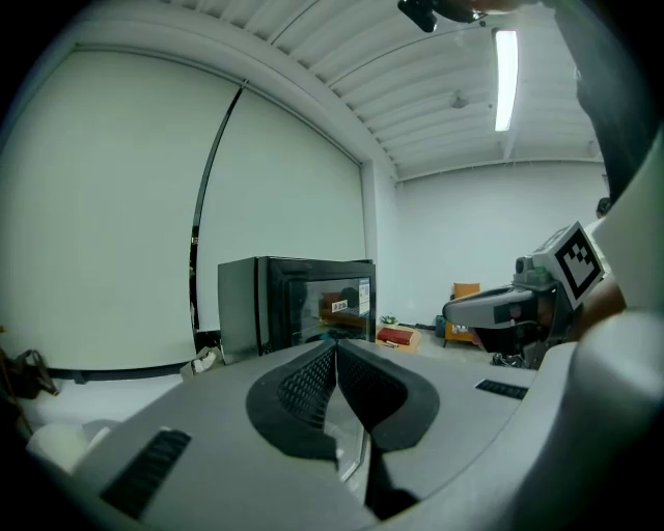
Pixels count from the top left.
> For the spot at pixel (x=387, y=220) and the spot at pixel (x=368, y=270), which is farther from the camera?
The spot at pixel (x=387, y=220) is further.
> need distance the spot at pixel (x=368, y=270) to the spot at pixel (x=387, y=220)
Looks like 1.90 metres.
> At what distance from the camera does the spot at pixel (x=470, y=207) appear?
It's roughly 1.90 metres from the lens.
